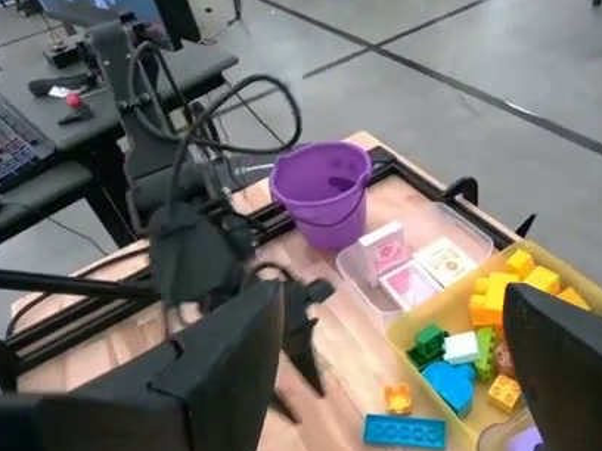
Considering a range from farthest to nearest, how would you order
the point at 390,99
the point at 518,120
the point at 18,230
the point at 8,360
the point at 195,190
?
1. the point at 390,99
2. the point at 518,120
3. the point at 18,230
4. the point at 8,360
5. the point at 195,190

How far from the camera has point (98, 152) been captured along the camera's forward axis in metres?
1.09

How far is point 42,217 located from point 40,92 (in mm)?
356

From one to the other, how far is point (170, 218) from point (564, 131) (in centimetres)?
248.6

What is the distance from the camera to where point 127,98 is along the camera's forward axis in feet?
1.60

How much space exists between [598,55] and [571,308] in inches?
136.44

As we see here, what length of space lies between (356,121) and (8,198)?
6.853 feet

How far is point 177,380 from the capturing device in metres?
0.06

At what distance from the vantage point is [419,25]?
372.1cm

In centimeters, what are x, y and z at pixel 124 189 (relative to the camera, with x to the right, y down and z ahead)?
(-41.5, -8.7, 118.5)

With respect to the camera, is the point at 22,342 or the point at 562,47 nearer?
the point at 22,342

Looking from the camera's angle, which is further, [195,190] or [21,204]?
[21,204]

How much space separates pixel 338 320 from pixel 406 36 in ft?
11.20

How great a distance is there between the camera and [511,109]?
2590 millimetres

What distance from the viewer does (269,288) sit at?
10.3cm

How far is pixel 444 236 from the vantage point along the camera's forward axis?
77.0 centimetres

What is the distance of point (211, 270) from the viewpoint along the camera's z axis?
384mm

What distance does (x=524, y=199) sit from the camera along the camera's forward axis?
2053 millimetres

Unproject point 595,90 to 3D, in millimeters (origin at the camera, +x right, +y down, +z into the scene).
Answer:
(1677, -769, 2543)

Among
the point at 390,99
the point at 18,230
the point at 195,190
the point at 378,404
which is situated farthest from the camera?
the point at 390,99

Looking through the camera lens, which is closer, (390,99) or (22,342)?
(22,342)

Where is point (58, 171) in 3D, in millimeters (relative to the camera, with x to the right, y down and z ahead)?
(-529, -119, 1108)

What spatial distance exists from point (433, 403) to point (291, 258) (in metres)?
0.35
